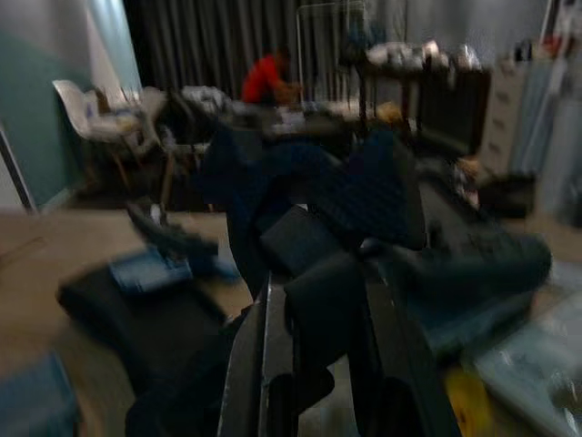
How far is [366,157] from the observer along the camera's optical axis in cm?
9.2

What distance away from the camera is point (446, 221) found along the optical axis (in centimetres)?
28.3

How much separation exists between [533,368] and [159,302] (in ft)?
0.927

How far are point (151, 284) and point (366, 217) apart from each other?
0.274 m

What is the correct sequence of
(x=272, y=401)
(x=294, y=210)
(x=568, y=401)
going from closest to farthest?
(x=272, y=401) < (x=294, y=210) < (x=568, y=401)

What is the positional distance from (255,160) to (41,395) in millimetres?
255

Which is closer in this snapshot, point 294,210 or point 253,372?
point 253,372

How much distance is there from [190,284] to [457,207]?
0.779ft

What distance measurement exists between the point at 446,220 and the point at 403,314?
225 mm

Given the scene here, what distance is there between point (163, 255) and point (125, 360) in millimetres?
129

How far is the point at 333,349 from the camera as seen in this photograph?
8.7 centimetres

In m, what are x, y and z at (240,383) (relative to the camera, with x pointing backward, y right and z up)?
(-0.067, -0.009, -0.031)

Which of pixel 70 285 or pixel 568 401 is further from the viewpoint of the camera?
pixel 70 285

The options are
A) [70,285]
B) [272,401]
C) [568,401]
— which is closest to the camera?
[272,401]

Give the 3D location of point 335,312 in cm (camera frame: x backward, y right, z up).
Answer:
(-8.6, 1.0, -2.3)

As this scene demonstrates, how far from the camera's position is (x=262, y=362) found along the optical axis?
0.070 meters

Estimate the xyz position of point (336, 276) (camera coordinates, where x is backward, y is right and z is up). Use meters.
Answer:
(-0.087, 0.011, -0.015)

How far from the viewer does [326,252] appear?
0.312 ft

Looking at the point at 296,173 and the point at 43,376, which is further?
the point at 43,376

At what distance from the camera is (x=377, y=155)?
9.0cm

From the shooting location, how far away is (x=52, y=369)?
0.286 meters

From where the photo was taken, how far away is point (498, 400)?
22.7 cm

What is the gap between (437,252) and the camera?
0.243 meters
